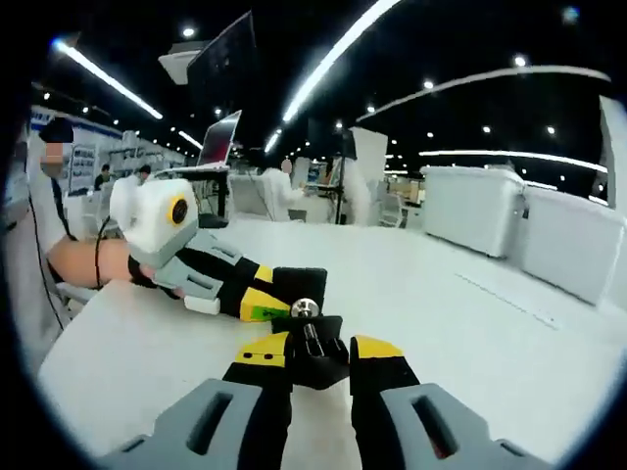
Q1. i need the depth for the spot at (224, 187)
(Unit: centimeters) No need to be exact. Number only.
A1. 89

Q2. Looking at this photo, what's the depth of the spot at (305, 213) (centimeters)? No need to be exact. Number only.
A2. 208

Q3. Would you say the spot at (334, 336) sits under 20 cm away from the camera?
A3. Yes

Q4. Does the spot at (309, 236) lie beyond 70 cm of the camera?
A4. No

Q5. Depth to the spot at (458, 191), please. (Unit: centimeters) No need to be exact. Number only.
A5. 61

